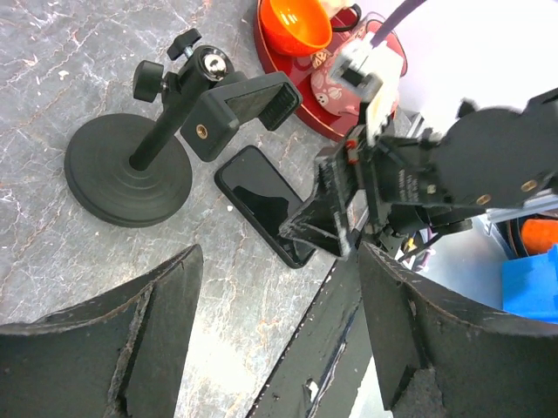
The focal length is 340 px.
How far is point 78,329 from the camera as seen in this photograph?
64 mm

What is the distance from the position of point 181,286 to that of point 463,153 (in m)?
0.16

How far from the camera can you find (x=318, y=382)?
0.38 m

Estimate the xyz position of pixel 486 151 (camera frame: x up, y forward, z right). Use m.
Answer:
(0.032, 0.184, 0.110)

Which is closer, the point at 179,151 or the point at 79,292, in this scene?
the point at 79,292

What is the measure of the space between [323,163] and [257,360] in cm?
22.0

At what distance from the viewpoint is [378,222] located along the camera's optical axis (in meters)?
0.30

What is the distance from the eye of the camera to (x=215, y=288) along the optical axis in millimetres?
344

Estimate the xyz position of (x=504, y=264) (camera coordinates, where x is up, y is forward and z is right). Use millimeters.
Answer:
(-119, 744, 484)

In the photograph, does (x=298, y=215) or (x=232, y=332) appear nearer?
(x=298, y=215)

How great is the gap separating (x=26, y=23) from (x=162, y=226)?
0.22m

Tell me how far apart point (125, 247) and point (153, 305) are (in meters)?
0.23

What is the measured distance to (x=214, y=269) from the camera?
1.143ft

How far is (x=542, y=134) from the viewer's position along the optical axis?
169 millimetres

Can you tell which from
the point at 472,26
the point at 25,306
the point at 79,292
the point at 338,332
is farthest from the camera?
the point at 472,26

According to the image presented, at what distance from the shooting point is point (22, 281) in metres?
0.25

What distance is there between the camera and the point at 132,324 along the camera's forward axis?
0.08 m

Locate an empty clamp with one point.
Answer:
(240,110)
